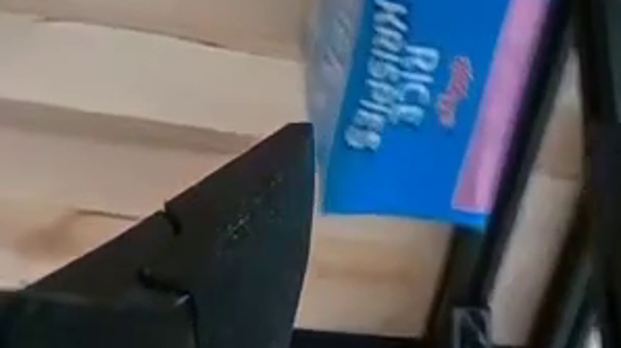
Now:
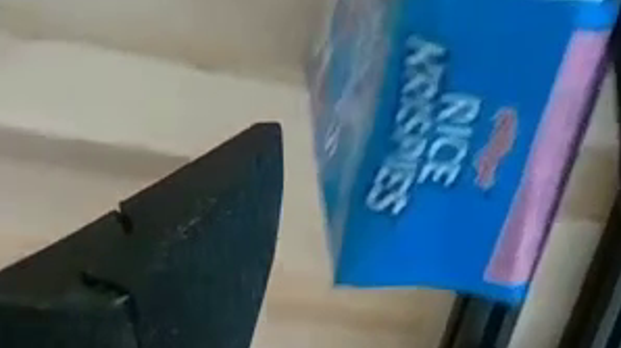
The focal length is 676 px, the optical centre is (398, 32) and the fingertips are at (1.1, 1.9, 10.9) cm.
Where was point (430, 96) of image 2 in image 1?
[396, 48]
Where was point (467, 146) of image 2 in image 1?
[431, 91]
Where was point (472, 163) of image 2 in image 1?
[435, 105]
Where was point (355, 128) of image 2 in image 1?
[338, 82]
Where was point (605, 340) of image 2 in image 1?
[583, 288]
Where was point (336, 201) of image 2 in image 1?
[325, 144]
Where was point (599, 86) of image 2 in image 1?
[550, 44]
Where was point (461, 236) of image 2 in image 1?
[429, 168]
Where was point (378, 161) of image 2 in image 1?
[354, 105]
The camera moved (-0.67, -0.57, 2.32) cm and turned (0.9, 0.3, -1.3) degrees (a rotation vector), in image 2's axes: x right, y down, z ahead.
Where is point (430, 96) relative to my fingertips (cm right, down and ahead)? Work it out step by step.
Same point in image 1: (396, 48)
Lens distortion: small
With the camera's turn undone = (396, 48) rotated by (-0.9, -0.3, 1.3) degrees = (392, 59)
Shift in x = 392 - 430 = -38 px
Pixels from centre = 392 - 398 = -6 px
Depth = (focal length × move right - pixels from centre × move ahead) / shift = (676 × (-0.67) - (-6) × 2.32) / (-38) = (-452.92 - (-13.92)) / (-38) = -439 / (-38) = 11.6 cm
Right of the camera = (x - centre x) × depth / focal length = (430 - 398) × 11.6 / 676 = 0.5 cm
Down from the camera = (y - centre y) × depth / focal length = (96 - 32) × 11.6 / 676 = 1.1 cm
Offset = (right, down, depth) - fingertips = (0.5, 1.1, 11.6) - (1.1, 1.9, 10.9) = (-0.6, -0.8, 0.7) cm
Would the fingertips close on that exact spot? maybe
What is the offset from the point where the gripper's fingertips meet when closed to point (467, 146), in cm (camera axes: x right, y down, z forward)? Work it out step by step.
Same point in image 1: (431, 91)
Lens distortion: small
With the camera's turn undone = (431, 91) rotated by (-0.9, -0.3, 1.3) degrees = (426, 102)
Shift in y = 102 - 146 = -44 px
Pixels from centre = 102 - 32 = 70 px
Depth = (focal length × move down - pixels from centre × move ahead) / shift = (676 × (-0.57) - 70 × 2.32) / (-44) = (-385.32 - 162.4) / (-44) = -547.72 / (-44) = 12.4 cm
Right of the camera = (x - centre x) × depth / focal length = (467 - 398) × 12.4 / 676 = 1.3 cm
Down from the camera = (y - centre y) × depth / focal length = (146 - 32) × 12.4 / 676 = 2.1 cm
Offset = (right, down, depth) - fingertips = (1.3, 2.1, 12.4) - (1.1, 1.9, 10.9) = (0.2, 0.2, 1.5) cm
Would the fingertips close on that exact spot? maybe
